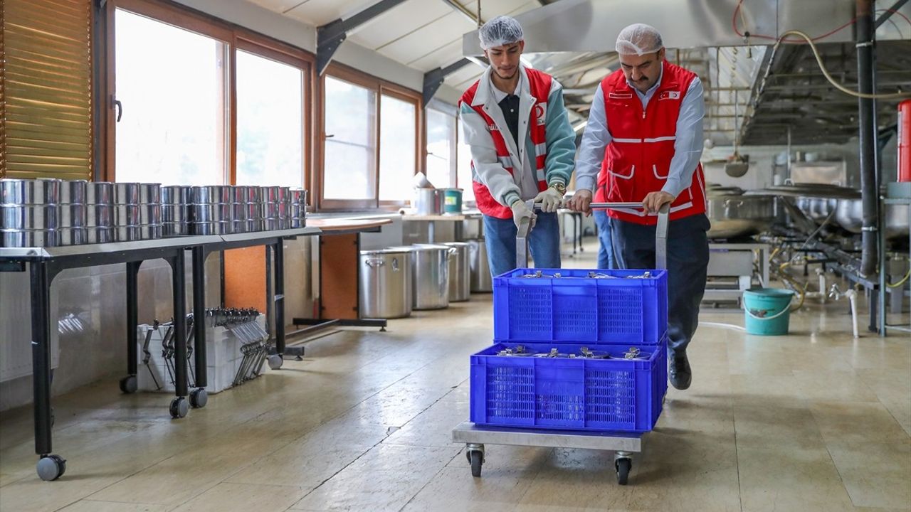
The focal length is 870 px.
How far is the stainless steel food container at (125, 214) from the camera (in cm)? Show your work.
Endpoints: (114, 214), (139, 214)
Real span ≈ 9.8 cm
Apparent span = 139 − 114 = 25 px
Distance from the camera = focal length × real span / apparent span = 870 × 9.8 / 25 = 341.0 cm
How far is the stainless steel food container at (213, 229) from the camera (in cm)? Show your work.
Endpoints: (190, 228), (231, 228)
Real span ≈ 18.7 cm
Apparent span = 231 − 190 = 41 px
Distance from the camera = focal length × real span / apparent span = 870 × 18.7 / 41 = 396.8 cm
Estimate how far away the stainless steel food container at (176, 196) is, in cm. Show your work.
Endpoints: (161, 195), (191, 196)
Real span ≈ 13.1 cm
Apparent span = √((191 − 161)² + (196 − 195)²) = 30 px
Distance from the camera = focal length × real span / apparent span = 870 × 13.1 / 30 = 379.9 cm
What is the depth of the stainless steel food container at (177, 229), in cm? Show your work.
Endpoints: (162, 230), (189, 229)
Real span ≈ 12.1 cm
Apparent span = √((189 − 162)² + (230 − 229)²) = 27 px
Distance from the camera = focal length × real span / apparent span = 870 × 12.1 / 27 = 389.9 cm
